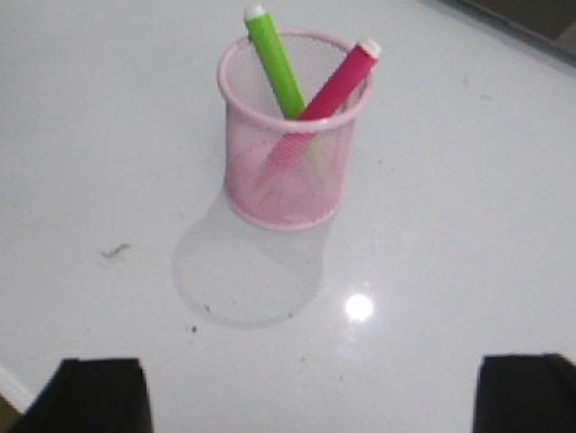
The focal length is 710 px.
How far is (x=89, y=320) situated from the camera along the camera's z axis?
1.348 ft

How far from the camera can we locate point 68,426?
0.10 meters

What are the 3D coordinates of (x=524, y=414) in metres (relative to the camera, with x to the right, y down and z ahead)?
(0.032, 0.027, 0.096)

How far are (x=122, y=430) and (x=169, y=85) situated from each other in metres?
0.47

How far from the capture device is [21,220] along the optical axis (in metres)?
0.45

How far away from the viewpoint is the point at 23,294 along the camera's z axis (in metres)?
0.42

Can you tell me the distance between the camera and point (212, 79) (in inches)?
21.78

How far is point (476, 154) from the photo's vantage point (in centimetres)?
51.9

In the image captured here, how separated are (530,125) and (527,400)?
477 millimetres

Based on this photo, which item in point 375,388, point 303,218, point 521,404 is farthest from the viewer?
point 303,218

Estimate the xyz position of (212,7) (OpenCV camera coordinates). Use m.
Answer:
(-0.064, -0.177, 0.611)

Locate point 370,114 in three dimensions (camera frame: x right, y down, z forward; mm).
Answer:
(63, -77, 540)

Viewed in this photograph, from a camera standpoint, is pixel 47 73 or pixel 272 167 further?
pixel 47 73

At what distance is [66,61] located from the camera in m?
0.55

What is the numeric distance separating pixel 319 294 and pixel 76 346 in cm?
14.3

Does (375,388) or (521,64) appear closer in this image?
(375,388)

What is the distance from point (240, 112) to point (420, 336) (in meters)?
0.17

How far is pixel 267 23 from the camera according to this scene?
0.42m

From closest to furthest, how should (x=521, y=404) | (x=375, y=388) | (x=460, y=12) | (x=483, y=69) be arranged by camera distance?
(x=521, y=404) < (x=375, y=388) < (x=483, y=69) < (x=460, y=12)

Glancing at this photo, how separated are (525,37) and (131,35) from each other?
0.33 m

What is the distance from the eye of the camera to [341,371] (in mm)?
402

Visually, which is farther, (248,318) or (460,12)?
(460,12)
